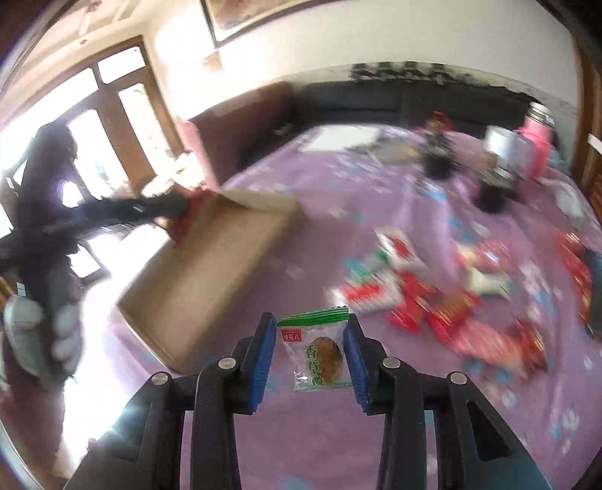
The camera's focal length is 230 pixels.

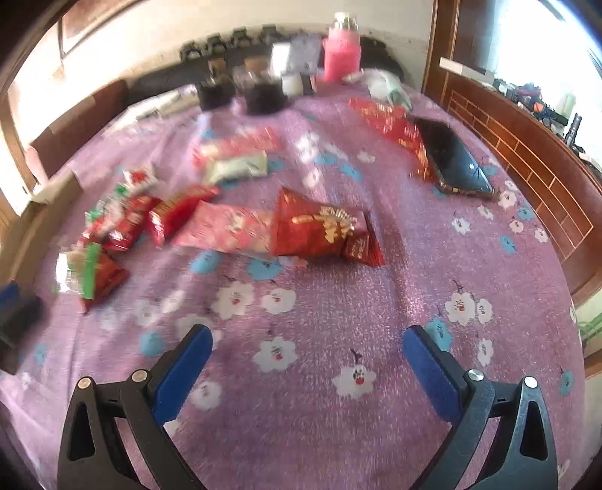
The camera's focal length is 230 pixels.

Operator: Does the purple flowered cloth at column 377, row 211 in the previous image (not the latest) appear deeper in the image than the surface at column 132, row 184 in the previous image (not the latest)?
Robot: No
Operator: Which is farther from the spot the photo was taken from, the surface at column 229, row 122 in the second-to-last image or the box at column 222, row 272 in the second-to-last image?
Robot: The surface at column 229, row 122 in the second-to-last image
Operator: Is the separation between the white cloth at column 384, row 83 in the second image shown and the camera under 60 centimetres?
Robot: Yes
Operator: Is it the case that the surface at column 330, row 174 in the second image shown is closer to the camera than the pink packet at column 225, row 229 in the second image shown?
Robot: No
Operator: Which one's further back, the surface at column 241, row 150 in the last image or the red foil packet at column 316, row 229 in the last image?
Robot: The surface at column 241, row 150 in the last image
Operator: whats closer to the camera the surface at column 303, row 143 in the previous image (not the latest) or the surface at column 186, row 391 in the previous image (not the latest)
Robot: The surface at column 186, row 391 in the previous image (not the latest)
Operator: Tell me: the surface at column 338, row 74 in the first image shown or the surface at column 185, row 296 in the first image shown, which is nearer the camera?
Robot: The surface at column 185, row 296 in the first image shown
